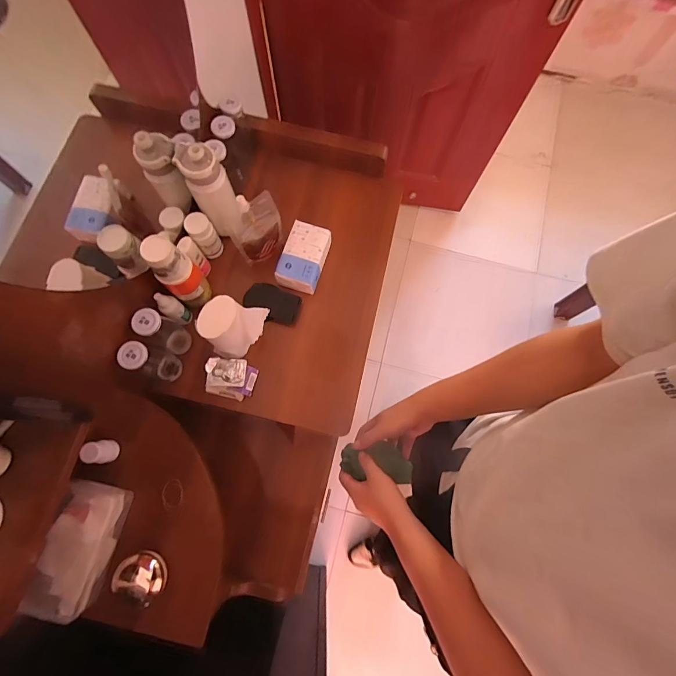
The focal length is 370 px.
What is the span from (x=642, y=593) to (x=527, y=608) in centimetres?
11.3

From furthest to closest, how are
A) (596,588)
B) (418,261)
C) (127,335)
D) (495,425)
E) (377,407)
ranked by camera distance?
(418,261) → (377,407) → (127,335) → (495,425) → (596,588)

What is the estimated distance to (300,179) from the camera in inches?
35.82

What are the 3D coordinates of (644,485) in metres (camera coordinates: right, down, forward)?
(0.210, 0.101, 0.250)

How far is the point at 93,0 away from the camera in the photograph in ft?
3.707

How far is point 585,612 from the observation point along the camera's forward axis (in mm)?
261

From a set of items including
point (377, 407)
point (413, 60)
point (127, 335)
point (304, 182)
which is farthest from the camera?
point (377, 407)

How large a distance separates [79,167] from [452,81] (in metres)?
1.092

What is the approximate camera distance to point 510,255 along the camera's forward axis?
5.268 feet

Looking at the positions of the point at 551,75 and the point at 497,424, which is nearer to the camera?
the point at 497,424

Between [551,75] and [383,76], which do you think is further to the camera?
[551,75]

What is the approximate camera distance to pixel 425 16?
0.919 metres

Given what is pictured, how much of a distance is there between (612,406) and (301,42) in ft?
4.445

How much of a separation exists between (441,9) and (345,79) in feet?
1.355

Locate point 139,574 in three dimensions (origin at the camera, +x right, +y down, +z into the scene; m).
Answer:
(-0.305, 0.362, 0.559)

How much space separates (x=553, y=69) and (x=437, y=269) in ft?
3.426

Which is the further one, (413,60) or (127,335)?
(413,60)

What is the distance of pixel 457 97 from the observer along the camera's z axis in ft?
3.848

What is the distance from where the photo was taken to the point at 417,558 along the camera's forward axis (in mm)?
437

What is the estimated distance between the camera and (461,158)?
4.646 feet

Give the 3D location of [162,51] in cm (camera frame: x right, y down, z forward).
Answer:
(-57.7, -94.2, 120.3)

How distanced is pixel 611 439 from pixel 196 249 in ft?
2.468

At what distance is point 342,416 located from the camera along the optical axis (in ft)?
2.620
